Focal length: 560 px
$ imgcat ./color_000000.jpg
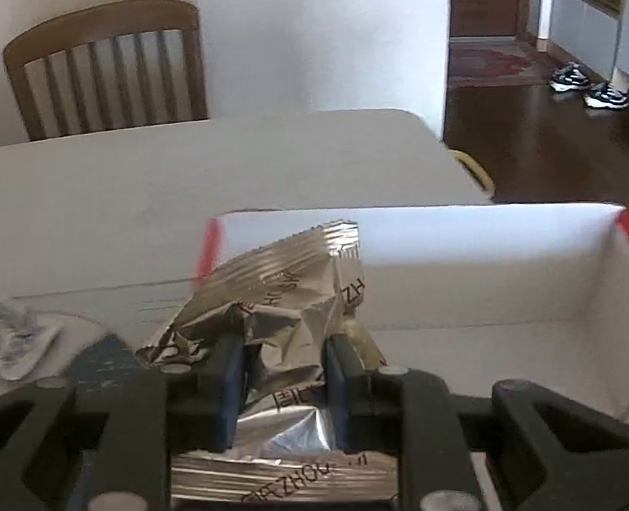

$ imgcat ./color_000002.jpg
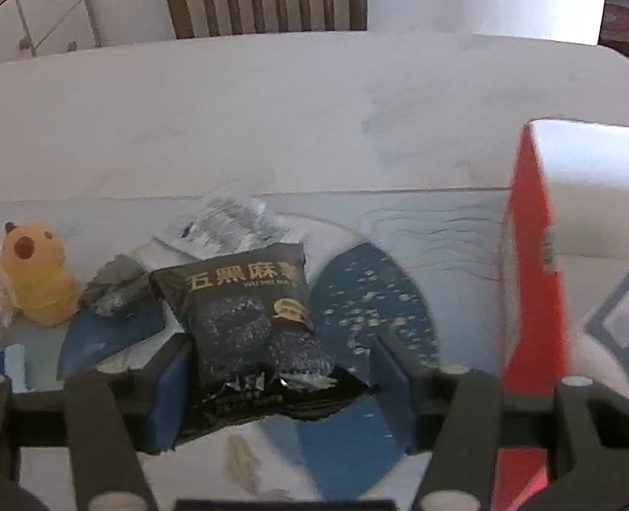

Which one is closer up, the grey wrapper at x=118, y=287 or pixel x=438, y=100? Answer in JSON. {"estimate": "grey wrapper at x=118, y=287"}
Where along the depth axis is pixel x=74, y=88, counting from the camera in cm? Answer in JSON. {"estimate_cm": 60}
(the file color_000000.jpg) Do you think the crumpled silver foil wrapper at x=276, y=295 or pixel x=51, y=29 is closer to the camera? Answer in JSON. {"estimate": "crumpled silver foil wrapper at x=276, y=295"}
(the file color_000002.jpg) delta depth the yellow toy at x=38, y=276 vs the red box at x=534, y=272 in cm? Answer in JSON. {"estimate_cm": 5}
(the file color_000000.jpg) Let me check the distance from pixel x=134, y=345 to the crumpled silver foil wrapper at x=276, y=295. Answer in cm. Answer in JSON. {"estimate_cm": 30}
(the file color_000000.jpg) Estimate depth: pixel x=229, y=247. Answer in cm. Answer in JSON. {"estimate_cm": 35}
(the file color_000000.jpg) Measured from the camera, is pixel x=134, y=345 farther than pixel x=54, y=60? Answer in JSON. {"estimate": false}
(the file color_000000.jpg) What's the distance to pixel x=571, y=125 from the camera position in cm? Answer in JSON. {"estimate_cm": 219}
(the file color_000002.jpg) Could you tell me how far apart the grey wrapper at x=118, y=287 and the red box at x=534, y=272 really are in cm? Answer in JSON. {"estimate_cm": 25}
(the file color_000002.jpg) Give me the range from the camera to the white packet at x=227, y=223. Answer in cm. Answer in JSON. {"estimate_cm": 40}
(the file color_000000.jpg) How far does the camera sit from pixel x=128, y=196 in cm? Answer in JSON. {"estimate_cm": 56}
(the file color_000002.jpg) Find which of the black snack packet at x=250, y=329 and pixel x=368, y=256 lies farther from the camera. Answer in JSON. {"estimate": "pixel x=368, y=256"}
